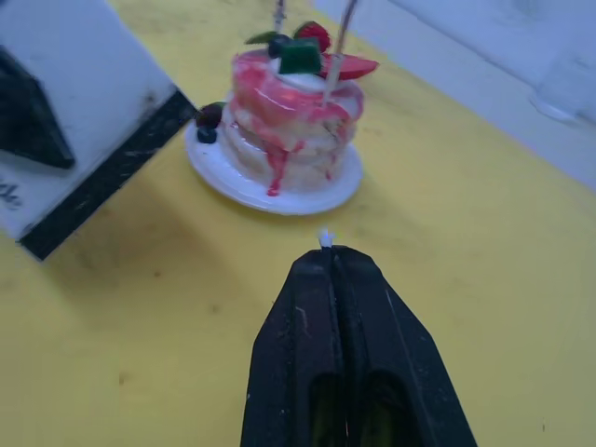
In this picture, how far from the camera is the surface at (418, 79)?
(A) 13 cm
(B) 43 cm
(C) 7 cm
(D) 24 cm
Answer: B
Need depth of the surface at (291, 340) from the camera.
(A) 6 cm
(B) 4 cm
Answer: A
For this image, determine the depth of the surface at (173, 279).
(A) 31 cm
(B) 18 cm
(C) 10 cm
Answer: B
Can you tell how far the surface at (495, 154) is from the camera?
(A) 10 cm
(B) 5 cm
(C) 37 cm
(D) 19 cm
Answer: C
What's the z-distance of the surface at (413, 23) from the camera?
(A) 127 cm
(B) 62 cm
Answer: B
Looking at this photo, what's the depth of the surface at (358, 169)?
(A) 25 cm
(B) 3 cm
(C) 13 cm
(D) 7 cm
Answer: A
